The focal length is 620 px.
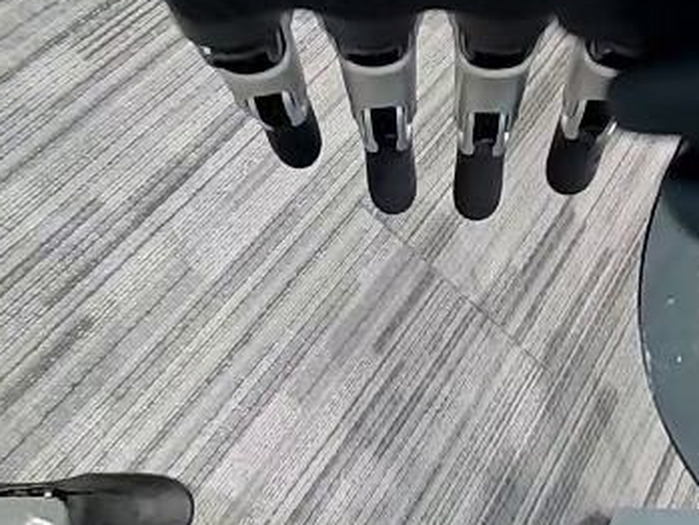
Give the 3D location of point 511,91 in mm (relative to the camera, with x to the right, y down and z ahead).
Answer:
(35, -37, 136)

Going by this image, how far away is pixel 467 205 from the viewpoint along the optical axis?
188 mm

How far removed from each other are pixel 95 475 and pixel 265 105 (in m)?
0.43

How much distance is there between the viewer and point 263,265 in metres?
0.60

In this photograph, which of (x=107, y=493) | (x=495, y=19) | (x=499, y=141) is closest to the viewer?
(x=495, y=19)

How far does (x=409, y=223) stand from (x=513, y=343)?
6.91 inches

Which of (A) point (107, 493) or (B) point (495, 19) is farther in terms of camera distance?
(A) point (107, 493)

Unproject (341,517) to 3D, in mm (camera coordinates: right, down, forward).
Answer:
(-8, 232, 558)

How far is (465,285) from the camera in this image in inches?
26.53

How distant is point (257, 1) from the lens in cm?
8.9

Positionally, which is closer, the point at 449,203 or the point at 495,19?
the point at 495,19

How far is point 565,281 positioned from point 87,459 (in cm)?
52.6

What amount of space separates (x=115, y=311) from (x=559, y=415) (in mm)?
460

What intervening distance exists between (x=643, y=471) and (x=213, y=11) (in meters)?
0.75

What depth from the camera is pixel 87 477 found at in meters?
0.49

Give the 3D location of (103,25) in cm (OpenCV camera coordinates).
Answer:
(-21.4, -20.8, 62.4)

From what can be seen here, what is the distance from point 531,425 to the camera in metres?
0.65

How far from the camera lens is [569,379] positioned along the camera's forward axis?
68.7 centimetres

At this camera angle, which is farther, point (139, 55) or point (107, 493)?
point (139, 55)

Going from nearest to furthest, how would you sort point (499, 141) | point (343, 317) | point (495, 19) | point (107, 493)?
1. point (495, 19)
2. point (499, 141)
3. point (107, 493)
4. point (343, 317)

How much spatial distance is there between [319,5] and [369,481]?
54.4cm

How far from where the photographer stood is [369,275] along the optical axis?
638 millimetres

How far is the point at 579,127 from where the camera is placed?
144mm
